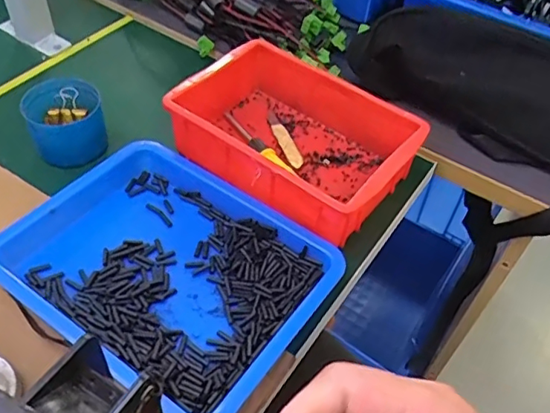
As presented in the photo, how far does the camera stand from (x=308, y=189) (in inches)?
16.33

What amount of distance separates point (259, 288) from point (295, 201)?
0.07m

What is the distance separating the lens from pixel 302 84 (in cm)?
53.6

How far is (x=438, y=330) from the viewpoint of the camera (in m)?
0.73

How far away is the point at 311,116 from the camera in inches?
21.61

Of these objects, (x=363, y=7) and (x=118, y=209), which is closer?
(x=118, y=209)

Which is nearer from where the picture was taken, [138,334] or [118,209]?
[138,334]

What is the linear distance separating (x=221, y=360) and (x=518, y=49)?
1.258ft

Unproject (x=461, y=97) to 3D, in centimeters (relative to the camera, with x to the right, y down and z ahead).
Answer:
(17.8, -10.4, 52.7)

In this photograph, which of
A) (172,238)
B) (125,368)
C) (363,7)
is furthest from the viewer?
(363,7)

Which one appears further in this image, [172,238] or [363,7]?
[363,7]

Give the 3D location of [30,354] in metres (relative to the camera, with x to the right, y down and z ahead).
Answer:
(-0.163, 0.099, 0.367)

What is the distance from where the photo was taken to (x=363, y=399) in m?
0.22

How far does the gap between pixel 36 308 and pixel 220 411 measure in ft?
0.47

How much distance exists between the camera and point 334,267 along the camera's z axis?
1.347 ft

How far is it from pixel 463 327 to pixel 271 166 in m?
0.37

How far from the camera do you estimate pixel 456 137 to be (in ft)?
1.80

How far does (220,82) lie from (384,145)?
6.66 inches

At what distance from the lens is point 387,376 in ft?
0.75

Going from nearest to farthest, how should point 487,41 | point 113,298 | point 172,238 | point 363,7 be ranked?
point 113,298 → point 172,238 → point 487,41 → point 363,7

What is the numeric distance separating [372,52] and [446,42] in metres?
0.08

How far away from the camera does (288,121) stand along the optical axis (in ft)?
1.81

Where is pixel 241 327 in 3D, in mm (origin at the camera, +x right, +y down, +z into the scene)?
(-23, 85, 389)
